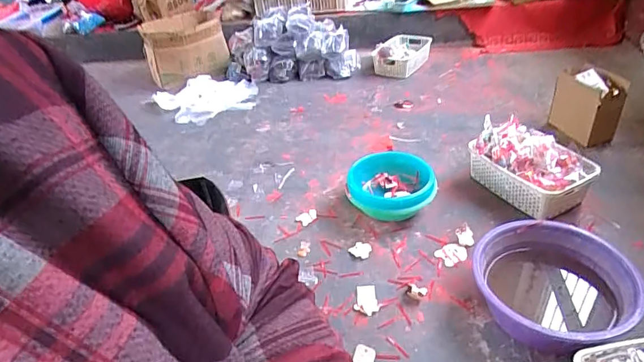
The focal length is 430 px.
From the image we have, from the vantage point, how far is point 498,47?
6.413 ft

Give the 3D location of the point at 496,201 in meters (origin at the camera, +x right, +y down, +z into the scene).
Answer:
(0.476, 0.056, 1.160)

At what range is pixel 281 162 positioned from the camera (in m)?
1.459

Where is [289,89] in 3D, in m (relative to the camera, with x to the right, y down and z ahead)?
(-0.150, -0.425, 1.968)

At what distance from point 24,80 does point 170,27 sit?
104.51 inches

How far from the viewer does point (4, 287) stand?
13.1 centimetres

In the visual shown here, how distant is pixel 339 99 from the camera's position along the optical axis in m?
1.834

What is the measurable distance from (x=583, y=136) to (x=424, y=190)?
0.604 metres

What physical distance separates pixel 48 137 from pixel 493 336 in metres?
0.880

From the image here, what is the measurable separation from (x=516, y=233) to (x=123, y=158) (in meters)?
0.919

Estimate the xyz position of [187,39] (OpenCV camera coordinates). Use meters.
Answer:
(-0.738, -0.775, 2.329)

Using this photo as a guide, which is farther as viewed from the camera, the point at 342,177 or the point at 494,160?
the point at 342,177

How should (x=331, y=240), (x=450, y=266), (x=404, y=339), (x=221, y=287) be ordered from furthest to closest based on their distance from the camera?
1. (x=331, y=240)
2. (x=450, y=266)
3. (x=404, y=339)
4. (x=221, y=287)

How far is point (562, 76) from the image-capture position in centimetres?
135.8

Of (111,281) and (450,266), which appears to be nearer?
(111,281)

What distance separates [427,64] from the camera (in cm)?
186.8

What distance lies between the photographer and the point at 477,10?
6.403 ft

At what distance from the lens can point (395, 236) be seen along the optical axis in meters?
1.095

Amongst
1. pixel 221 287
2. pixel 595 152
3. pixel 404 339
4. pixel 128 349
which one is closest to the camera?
pixel 128 349

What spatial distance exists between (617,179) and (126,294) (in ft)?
4.389

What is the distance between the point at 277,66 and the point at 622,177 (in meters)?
1.506

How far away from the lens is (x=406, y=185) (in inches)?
46.69

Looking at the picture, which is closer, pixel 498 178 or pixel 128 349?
pixel 128 349
